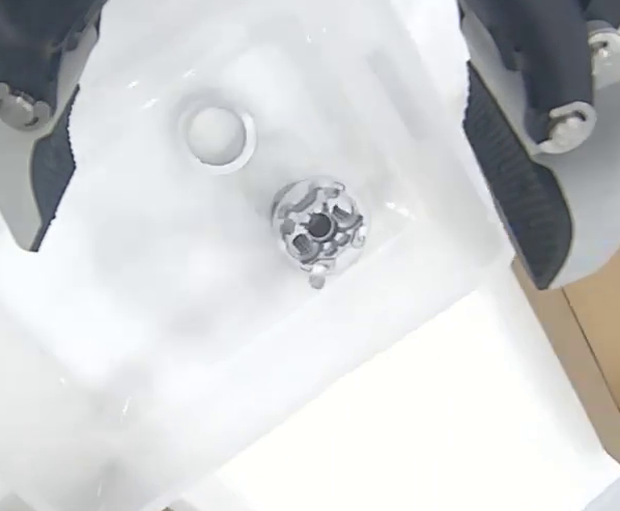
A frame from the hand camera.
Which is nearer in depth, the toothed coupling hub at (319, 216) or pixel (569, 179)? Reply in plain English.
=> Pretty sure it's pixel (569, 179).
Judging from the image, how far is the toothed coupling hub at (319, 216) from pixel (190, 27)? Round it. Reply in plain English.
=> Estimated: 14 cm.
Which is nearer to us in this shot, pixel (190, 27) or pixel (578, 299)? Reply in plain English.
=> Should be pixel (190, 27).
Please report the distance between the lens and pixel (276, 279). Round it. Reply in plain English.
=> About 35 cm.
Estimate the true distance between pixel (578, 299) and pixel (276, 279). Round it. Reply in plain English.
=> Around 24 cm.
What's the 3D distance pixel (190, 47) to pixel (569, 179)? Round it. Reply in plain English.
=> Best guess: 27 cm.
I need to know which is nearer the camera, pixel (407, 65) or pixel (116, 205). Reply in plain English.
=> That's pixel (407, 65).
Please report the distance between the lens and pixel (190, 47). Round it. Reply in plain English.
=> It's about 30 cm away.
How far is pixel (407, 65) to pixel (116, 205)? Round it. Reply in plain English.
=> The distance is about 20 cm.
